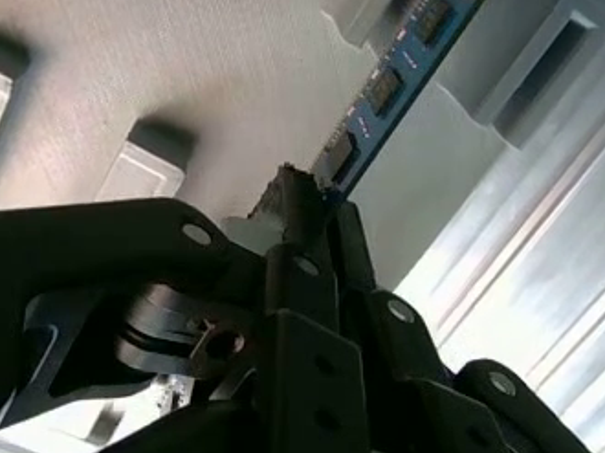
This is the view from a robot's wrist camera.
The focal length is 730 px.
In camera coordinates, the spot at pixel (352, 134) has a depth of 15.4 cm.
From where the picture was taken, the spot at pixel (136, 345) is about 10.8 cm away.
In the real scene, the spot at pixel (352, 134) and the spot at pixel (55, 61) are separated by 8.2 cm, point to point.
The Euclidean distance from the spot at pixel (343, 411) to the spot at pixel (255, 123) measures 12.0 cm.
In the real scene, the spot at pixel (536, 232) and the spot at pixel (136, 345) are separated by 14.7 cm, point to point.
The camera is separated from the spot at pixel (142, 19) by 18.0 cm.
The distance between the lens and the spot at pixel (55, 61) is 18.4 cm.
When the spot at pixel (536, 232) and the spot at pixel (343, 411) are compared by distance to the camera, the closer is the spot at pixel (343, 411).
